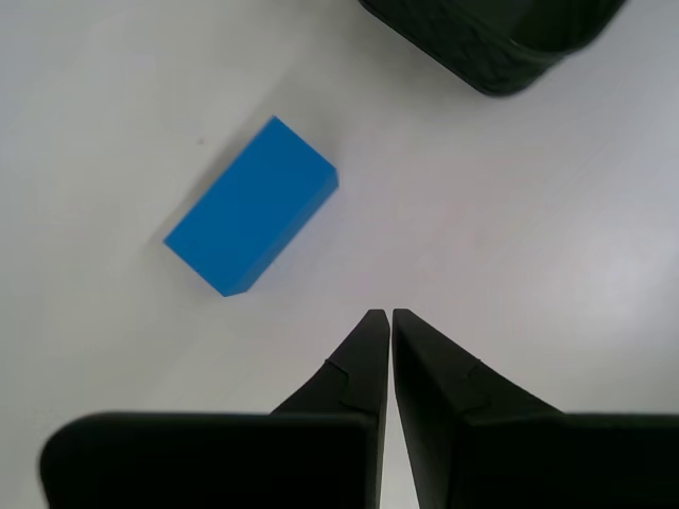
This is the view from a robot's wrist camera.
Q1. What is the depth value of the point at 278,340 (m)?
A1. 0.278 m

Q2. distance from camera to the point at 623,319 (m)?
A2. 0.275 m

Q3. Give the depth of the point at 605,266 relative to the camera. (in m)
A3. 0.278 m

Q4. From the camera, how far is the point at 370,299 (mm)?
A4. 279 mm

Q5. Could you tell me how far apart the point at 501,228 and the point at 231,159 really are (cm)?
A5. 19.1 cm

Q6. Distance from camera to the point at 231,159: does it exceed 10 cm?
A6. yes

